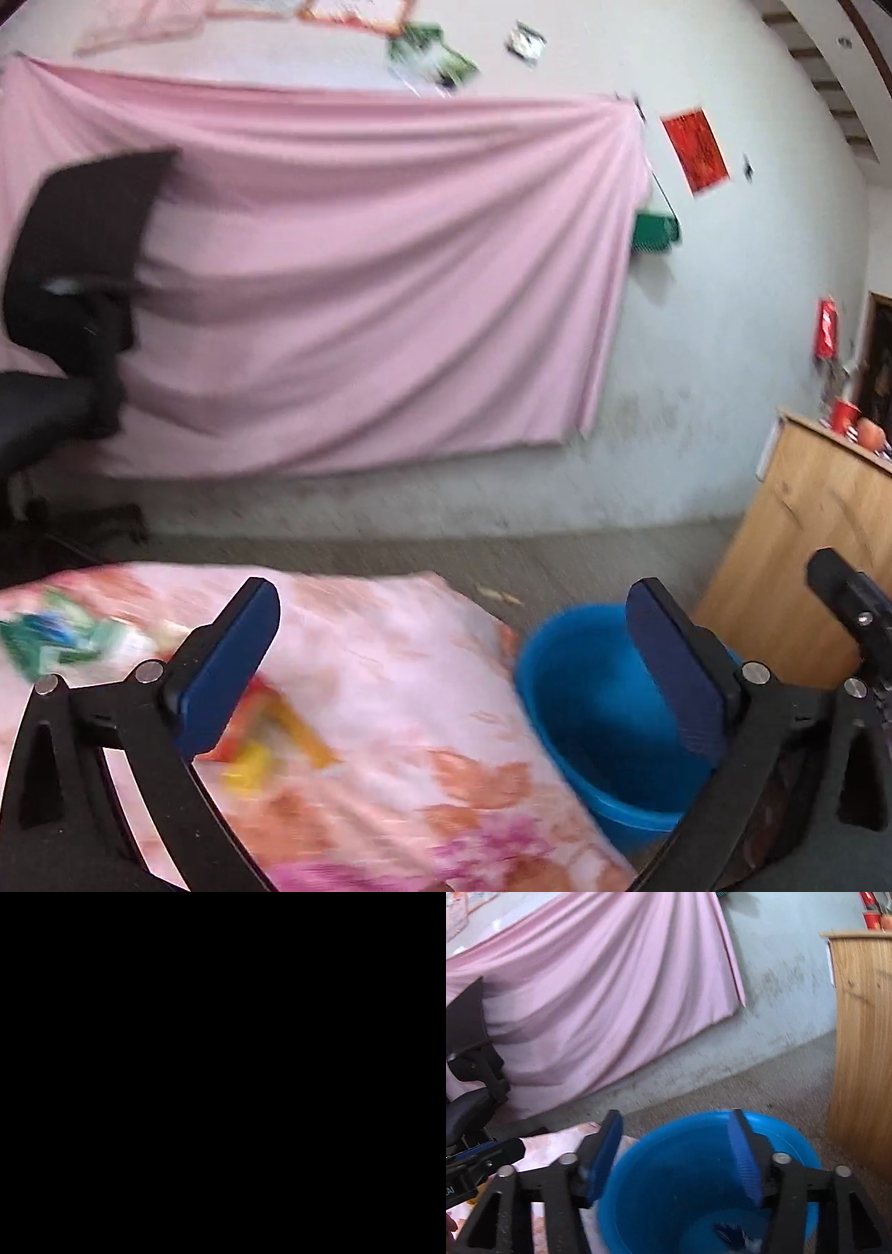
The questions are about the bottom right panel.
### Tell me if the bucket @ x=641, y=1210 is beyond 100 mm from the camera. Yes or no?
Yes.

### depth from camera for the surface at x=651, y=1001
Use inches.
38.5 in.

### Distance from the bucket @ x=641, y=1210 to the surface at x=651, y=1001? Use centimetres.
87.2 cm.

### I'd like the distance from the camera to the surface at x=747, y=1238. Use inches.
12.6 in.

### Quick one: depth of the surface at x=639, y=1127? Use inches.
43.8 in.

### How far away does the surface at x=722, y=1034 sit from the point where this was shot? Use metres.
1.200 m.

